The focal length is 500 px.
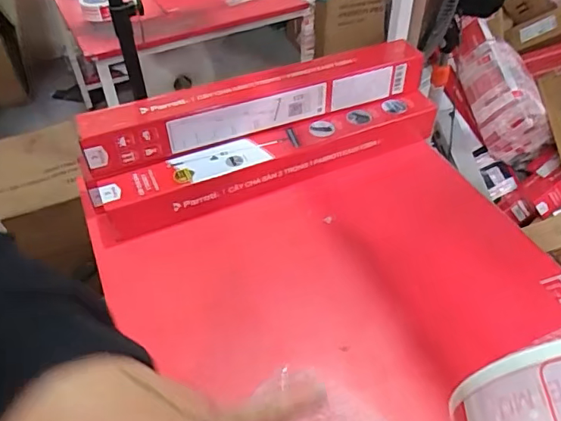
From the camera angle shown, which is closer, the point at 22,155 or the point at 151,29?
the point at 151,29

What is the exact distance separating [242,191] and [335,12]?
197.0 cm

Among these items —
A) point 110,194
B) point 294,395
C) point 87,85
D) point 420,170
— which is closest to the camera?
point 294,395

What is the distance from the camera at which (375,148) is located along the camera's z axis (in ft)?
3.33

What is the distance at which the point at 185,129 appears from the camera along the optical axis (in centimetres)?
87.7

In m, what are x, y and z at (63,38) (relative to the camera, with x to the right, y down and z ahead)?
(-1.037, -0.818, 2.403)

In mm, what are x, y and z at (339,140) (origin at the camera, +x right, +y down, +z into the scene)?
(114, -135, 971)

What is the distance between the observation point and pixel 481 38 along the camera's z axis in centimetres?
217.0

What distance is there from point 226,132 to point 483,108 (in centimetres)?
137.1

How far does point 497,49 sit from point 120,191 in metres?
1.74

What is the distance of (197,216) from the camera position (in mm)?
913

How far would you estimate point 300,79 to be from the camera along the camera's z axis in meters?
0.94

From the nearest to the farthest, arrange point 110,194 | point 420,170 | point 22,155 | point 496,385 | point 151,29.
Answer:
point 496,385
point 110,194
point 420,170
point 151,29
point 22,155

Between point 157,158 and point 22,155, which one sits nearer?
point 157,158

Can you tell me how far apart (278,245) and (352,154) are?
0.26 metres

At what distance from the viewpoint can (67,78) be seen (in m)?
2.53

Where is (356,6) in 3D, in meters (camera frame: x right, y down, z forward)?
(0.387, -1.043, 2.572)

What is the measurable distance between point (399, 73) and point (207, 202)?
1.525 ft

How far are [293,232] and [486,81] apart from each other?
1.50 metres

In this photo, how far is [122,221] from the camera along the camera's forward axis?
88.6cm

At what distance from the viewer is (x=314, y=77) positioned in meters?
0.95

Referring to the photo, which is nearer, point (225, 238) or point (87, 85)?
point (225, 238)

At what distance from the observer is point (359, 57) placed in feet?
3.31
